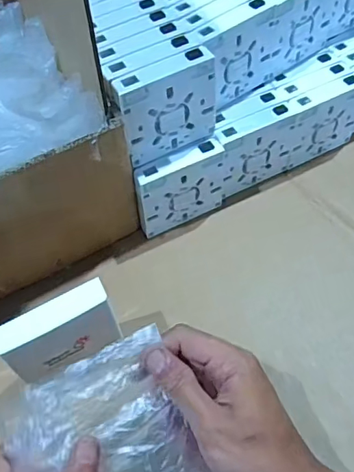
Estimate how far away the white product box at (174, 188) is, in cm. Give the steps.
Endpoints: (138, 206), (223, 168)
Actual span ≈ 9.1 cm
Span in pixels = sqrt((223 - 138)^2 + (206 - 168)^2) = 93 px
Focal length ≈ 490 px
Depth = focal length * actual span / span in pixels = 490 * 9.1 / 93 = 47.9 cm
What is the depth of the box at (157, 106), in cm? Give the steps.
Endpoints: (113, 99), (214, 58)
Actual span ≈ 9.4 cm
Span in pixels = sqrt((214 - 113)^2 + (99 - 58)^2) = 109 px
Depth = focal length * actual span / span in pixels = 490 * 9.4 / 109 = 42.3 cm
